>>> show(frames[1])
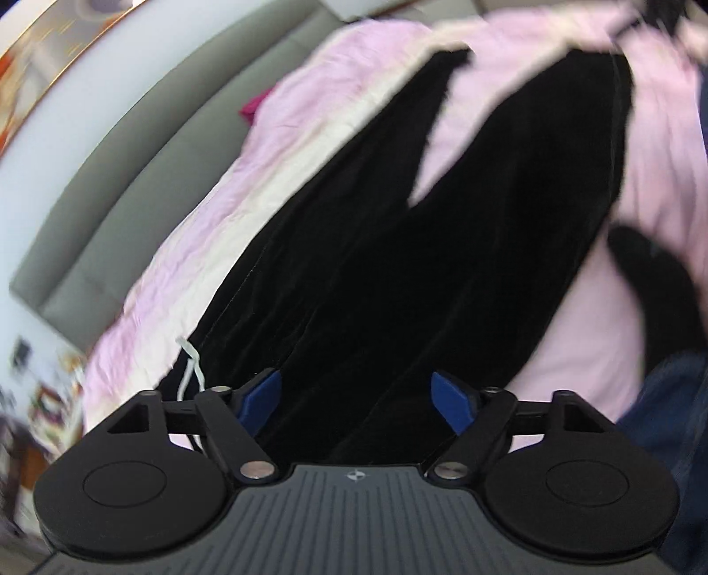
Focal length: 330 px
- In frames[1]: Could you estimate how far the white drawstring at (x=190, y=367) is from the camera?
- About 446 mm
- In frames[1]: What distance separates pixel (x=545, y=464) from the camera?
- About 55 mm
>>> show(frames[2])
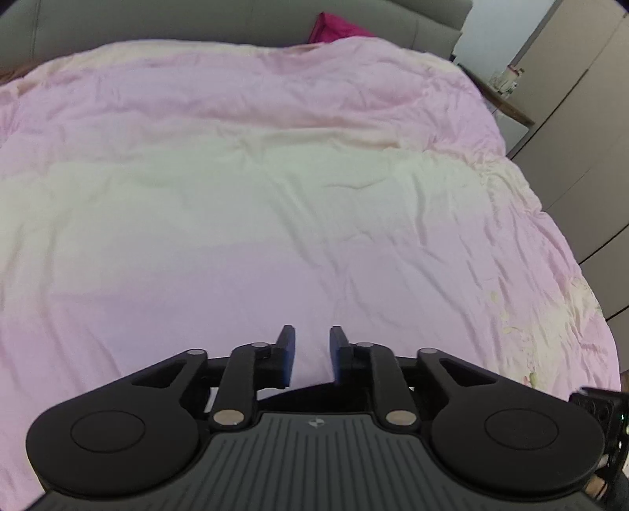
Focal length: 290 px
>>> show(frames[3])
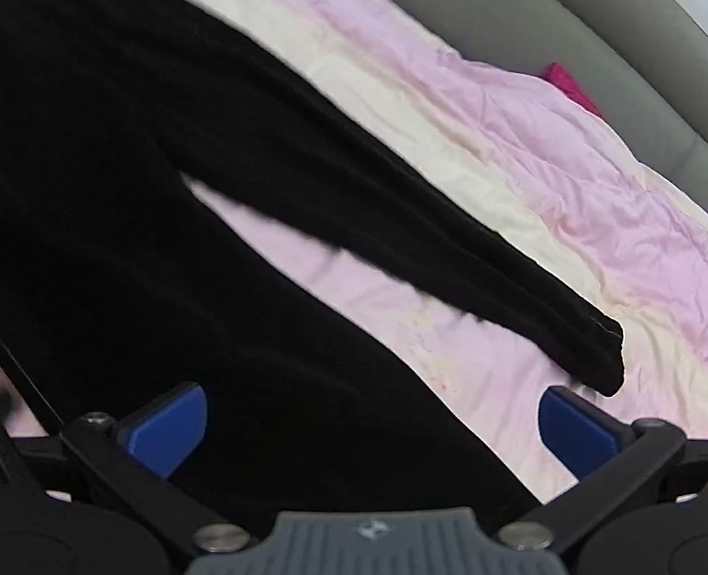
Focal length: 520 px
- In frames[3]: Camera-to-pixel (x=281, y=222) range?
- About 455 mm
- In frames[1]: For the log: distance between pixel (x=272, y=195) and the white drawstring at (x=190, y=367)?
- About 381 mm
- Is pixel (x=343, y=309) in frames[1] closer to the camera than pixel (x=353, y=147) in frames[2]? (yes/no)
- Yes
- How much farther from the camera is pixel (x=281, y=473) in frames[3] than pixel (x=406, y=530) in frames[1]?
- 253 mm
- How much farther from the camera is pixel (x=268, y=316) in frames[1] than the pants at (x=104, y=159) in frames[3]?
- 72 mm
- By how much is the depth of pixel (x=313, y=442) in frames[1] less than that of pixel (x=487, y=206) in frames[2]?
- 281 mm
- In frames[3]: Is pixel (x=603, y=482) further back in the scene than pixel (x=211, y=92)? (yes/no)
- No
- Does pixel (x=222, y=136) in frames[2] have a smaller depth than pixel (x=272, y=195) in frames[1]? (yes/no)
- Yes
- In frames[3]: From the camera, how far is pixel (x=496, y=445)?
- About 415 mm
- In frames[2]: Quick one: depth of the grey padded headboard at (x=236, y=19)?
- About 579 mm
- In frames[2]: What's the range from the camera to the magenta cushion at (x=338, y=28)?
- About 656 mm
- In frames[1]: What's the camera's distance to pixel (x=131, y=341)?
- About 704 mm
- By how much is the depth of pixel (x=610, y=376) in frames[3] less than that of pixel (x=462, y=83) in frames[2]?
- 259 mm
